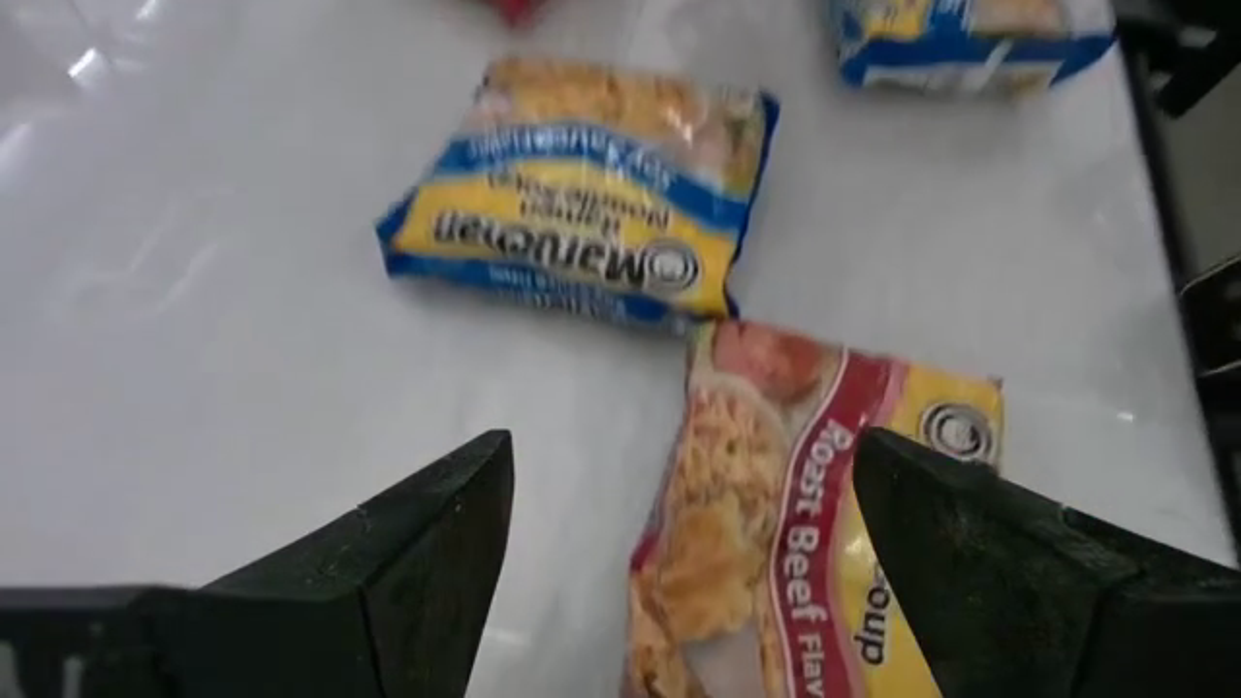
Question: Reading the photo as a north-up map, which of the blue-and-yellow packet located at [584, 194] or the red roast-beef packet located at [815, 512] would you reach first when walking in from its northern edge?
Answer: The blue-and-yellow packet.

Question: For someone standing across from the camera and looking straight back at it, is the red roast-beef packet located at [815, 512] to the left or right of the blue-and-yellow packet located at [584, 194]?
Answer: Left.

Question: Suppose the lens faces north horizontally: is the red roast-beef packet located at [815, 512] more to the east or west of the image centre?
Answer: East.

